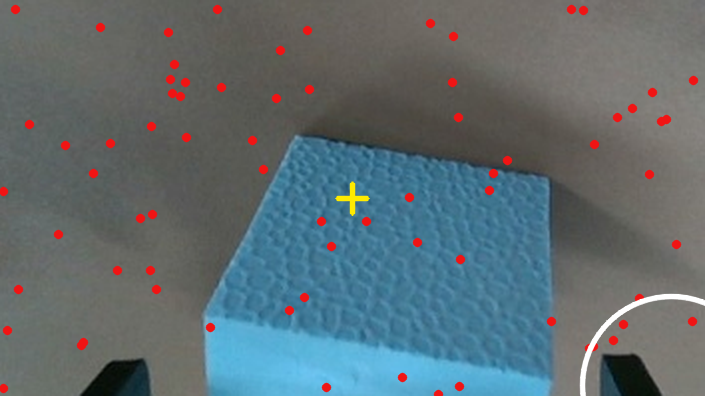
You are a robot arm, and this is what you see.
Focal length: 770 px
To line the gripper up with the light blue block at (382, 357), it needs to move 0.3cm to the right.
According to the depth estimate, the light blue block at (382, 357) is 13.3cm from the camera.
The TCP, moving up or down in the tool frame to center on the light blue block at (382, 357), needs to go 1.7cm up.
